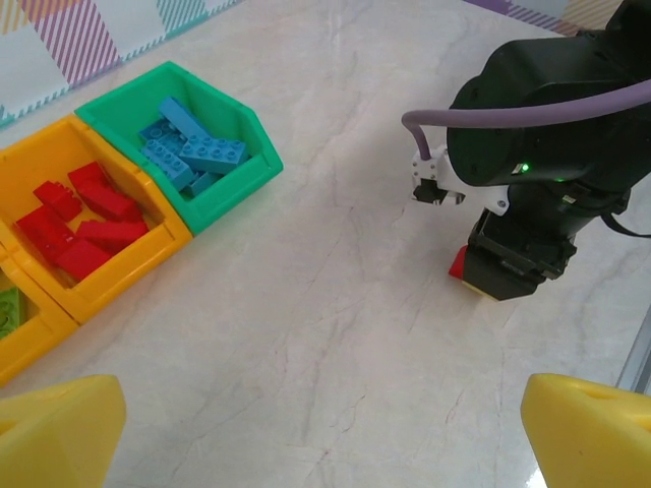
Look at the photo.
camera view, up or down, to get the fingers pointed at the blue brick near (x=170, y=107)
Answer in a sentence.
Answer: The gripper should go up.
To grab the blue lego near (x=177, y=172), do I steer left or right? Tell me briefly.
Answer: Confirmed: left.
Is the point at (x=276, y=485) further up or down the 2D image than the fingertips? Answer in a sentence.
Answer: In the 2D image, the point at (x=276, y=485) appears further down.
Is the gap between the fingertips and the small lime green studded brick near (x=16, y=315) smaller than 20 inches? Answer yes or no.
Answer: Yes
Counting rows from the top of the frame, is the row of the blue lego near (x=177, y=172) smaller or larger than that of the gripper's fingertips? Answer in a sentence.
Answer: The row number is smaller for the blue lego near (x=177, y=172).
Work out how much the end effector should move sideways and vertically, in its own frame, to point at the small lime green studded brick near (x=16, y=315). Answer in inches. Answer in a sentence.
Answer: It's 10.6 inches left and 5.4 inches down.
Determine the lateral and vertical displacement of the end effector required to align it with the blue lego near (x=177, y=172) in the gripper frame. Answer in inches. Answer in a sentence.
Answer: The gripper should go 5.6 inches left and 1.5 inches down.
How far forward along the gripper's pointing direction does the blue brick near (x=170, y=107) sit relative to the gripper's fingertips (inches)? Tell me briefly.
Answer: Something like 15.2 inches.
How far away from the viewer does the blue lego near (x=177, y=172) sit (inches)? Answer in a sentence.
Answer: That's 15.8 inches.
